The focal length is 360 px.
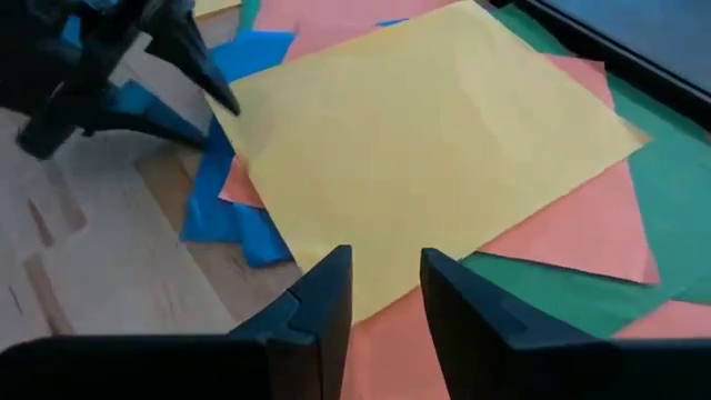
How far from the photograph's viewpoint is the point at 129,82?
10.39 inches

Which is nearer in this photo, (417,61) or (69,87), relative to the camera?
(69,87)

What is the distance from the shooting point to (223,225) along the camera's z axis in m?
0.249

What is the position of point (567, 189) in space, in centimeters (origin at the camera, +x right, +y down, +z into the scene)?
(16.2, -0.7, 27.1)

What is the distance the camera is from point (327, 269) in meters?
0.086

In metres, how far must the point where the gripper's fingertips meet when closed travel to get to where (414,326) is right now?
0.127

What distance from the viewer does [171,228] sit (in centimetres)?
24.8

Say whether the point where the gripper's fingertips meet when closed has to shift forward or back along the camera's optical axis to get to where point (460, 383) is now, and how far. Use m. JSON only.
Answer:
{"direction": "back", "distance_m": 0.033}

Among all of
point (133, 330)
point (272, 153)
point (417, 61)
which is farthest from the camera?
point (417, 61)

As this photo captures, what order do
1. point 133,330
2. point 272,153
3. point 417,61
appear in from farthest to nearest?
point 417,61 > point 272,153 > point 133,330

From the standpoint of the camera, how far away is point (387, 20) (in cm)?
38.0

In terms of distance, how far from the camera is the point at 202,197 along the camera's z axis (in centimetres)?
26.0

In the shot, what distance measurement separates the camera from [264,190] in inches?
10.15

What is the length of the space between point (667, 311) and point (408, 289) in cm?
16.7

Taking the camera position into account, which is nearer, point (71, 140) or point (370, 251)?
point (370, 251)

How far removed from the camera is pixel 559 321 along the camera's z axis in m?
0.063

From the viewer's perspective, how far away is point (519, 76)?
0.337 m

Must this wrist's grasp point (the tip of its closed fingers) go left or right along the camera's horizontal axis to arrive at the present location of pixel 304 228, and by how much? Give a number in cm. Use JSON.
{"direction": "left", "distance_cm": 4.4}

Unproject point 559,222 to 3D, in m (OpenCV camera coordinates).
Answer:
(0.148, 0.017, 0.257)

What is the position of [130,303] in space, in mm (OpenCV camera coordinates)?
(-139, 65, 220)

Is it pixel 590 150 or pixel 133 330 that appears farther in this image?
pixel 590 150

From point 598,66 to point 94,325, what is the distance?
46.7 centimetres

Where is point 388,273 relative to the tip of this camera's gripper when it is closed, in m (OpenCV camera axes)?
(0.011, 0.030, 0.122)

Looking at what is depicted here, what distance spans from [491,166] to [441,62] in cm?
12.4

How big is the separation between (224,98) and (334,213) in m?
0.118

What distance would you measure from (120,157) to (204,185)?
7.6 cm

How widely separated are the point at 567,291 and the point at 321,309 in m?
0.223
